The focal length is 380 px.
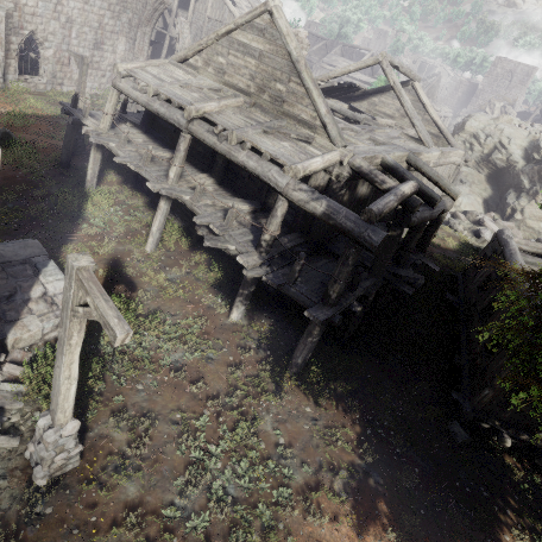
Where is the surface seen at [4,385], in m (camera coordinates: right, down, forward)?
(-5.73, 2.41, 8.15)

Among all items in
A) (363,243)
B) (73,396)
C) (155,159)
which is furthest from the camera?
(155,159)

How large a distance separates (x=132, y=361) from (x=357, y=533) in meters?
6.21

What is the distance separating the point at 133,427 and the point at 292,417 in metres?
3.87

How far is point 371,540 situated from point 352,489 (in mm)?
940

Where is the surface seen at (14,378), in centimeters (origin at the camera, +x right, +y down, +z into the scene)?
(-576, 236, 853)

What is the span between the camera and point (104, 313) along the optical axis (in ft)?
15.2

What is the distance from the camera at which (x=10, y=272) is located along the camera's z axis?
9.98 metres

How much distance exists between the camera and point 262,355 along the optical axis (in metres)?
11.5

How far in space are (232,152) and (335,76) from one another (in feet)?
41.5

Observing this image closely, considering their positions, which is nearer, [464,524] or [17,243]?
[464,524]

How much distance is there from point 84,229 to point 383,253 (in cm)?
1046

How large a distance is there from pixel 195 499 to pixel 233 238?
6.42 m

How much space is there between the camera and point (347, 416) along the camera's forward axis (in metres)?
10.7

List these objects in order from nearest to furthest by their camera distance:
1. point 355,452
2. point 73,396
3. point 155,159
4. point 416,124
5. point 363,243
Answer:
point 73,396 < point 363,243 < point 355,452 < point 155,159 < point 416,124

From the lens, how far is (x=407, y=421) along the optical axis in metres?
11.2

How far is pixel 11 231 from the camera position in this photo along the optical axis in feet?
40.9

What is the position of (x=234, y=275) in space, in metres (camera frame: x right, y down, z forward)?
(-1.34, 0.07, 13.80)

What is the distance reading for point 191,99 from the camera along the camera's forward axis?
12.1 meters

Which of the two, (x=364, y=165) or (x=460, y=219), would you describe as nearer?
(x=364, y=165)

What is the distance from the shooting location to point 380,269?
11477 millimetres

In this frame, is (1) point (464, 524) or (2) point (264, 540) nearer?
(2) point (264, 540)

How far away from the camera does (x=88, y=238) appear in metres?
13.4
